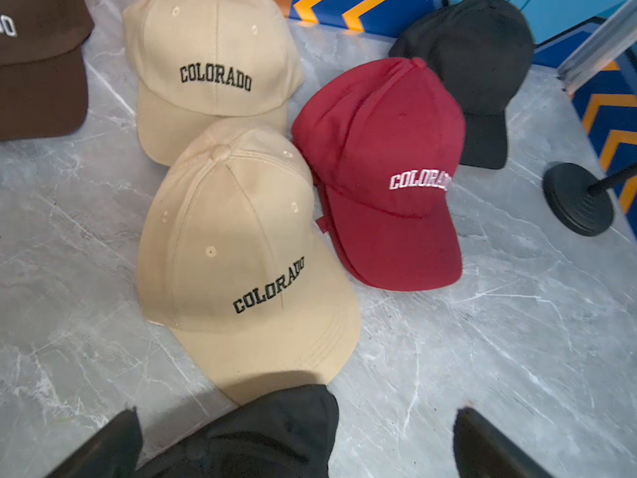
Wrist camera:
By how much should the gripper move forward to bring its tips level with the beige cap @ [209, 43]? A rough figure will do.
32 centimeters
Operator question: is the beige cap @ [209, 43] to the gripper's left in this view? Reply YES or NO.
YES
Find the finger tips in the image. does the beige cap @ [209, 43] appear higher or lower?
higher
